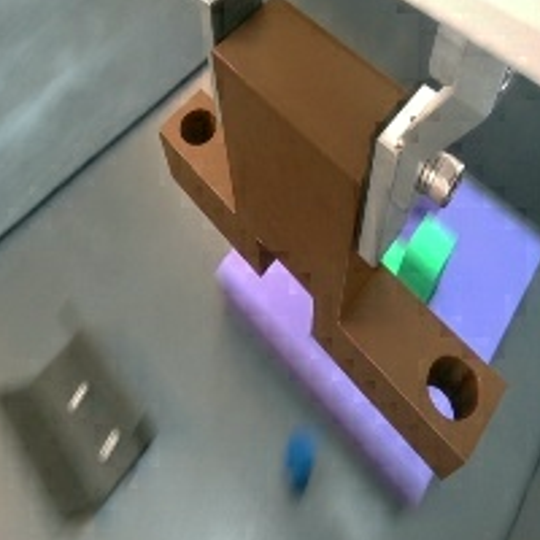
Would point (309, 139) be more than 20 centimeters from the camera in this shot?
no
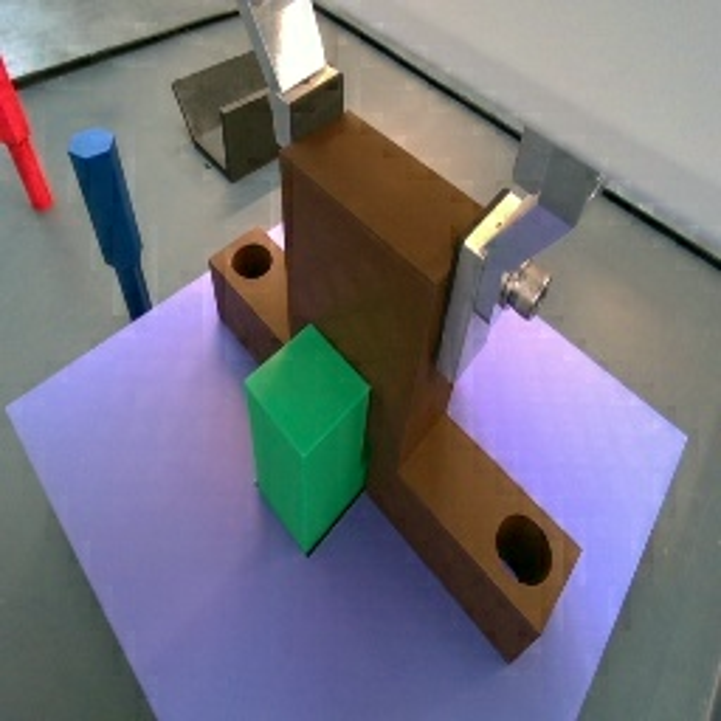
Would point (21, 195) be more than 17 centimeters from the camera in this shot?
yes
